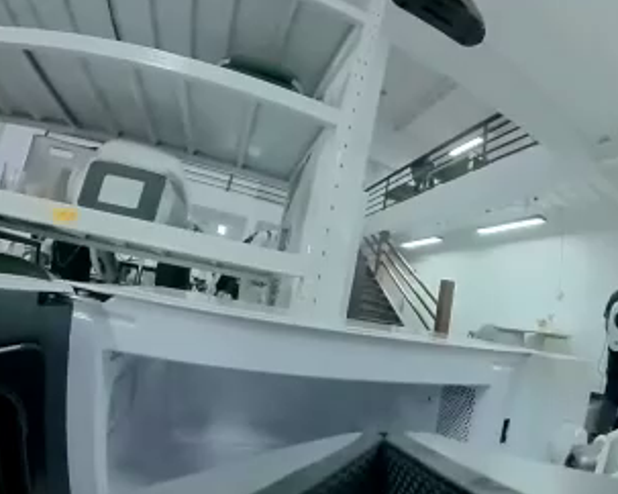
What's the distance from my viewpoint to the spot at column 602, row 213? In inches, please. 108.7 in
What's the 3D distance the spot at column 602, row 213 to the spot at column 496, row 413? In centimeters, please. 433.6 cm
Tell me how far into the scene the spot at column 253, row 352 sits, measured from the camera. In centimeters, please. 17.1 cm
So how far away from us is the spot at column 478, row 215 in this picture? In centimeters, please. 449.1 cm
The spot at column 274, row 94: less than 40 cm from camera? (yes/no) No
